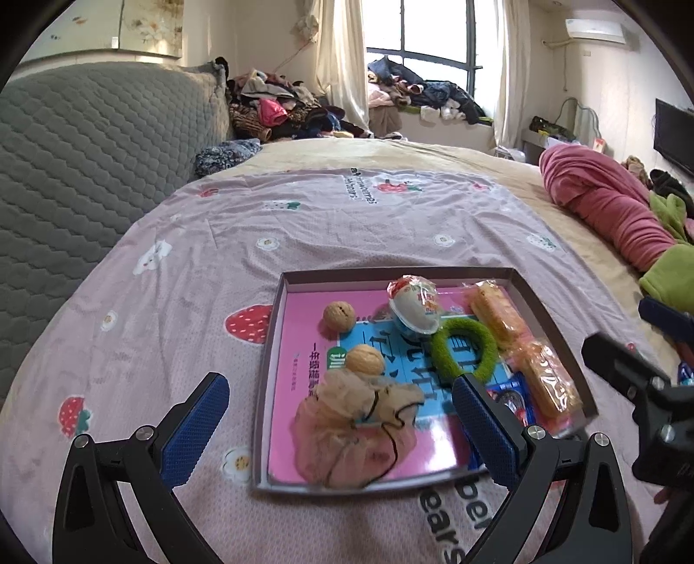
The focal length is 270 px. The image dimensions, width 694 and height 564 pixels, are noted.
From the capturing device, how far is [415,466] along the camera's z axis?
167mm

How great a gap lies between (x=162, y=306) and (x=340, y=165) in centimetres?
69.2

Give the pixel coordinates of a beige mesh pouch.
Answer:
(351, 430)

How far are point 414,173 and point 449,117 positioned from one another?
211.4 cm

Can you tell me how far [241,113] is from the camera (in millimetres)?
1220

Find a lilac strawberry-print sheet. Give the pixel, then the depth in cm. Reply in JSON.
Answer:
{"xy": [304, 226], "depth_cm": 42.1}

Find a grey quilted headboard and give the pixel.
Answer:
[87, 152]

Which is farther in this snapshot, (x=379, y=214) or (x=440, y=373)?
(x=379, y=214)

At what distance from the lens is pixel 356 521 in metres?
0.140

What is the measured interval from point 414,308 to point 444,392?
0.081 m

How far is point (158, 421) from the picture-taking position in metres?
0.180

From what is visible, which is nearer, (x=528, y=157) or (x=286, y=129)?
(x=286, y=129)

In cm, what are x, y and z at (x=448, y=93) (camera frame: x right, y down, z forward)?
(104.9, -202.9, 193.0)

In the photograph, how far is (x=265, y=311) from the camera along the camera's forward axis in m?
0.295

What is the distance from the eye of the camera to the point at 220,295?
12.14 inches

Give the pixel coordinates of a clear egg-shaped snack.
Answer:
[414, 310]

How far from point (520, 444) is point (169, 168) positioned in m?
1.029

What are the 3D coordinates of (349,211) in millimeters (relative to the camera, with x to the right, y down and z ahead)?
(12, -152, 459)

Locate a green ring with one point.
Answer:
(464, 349)

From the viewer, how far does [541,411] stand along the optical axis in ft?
0.576

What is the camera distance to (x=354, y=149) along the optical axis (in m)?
1.029

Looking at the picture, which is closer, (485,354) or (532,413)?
(532,413)

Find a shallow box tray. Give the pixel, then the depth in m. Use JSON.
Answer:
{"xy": [271, 339], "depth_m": 0.238}
